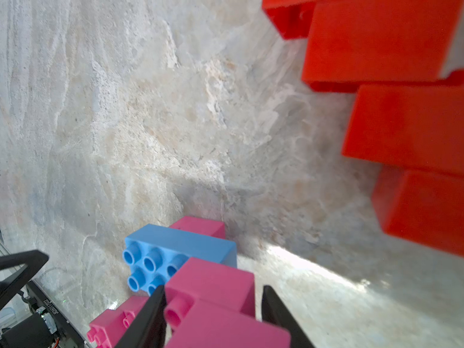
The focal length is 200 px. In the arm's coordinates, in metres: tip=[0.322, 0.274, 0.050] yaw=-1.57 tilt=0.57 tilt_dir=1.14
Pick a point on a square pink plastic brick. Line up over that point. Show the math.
Square pink plastic brick: at (207, 227)
Spot straight below the gripper: (249, 256)
Gap right in the picture ≈ -0.024 m
Gap up in the picture ≈ 0.016 m
Picture right, in the arm's axes = (cos(yaw), sin(yaw)) = (cos(-1.57), sin(-1.57)) = (0.001, -1.000)
Picture up, in the arm's axes = (-sin(yaw), cos(yaw)) = (1.000, 0.001)
Move = gap right × picture right + gap up × picture up = -0.024 × (0.001, -1.000) + 0.016 × (1.000, 0.001) = (0.016, 0.024) m
Goal = tip + move = (0.322, 0.274) + (0.016, 0.024) = (0.338, 0.298) m
Distance to move = √(0.016² + 0.024²) = 0.029 m
Lined up before the move (within 0.02 m)? 0.029 ≥ 0.02, so no
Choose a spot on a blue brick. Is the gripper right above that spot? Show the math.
Blue brick: at (161, 247)
Spot straight below the gripper: (249, 256)
Gap right in the picture ≈ -0.035 m
Gap up in the picture ≈ 0.014 m
Picture right, in the arm's axes = (cos(yaw), sin(yaw)) = (cos(-1.57), sin(-1.57)) = (0.001, -1.000)
Picture up, in the arm's axes = (-sin(yaw), cos(yaw)) = (1.000, 0.001)
Move = gap right × picture right + gap up × picture up = -0.035 × (0.001, -1.000) + 0.014 × (1.000, 0.001) = (0.014, 0.035) m
Goal = tip + move = (0.322, 0.274) + (0.014, 0.035) = (0.336, 0.309) m
Distance to move = √(0.014² + 0.035²) = 0.038 m
Lined up (within 0.02 m)? 0.038 ≥ 0.02, so no
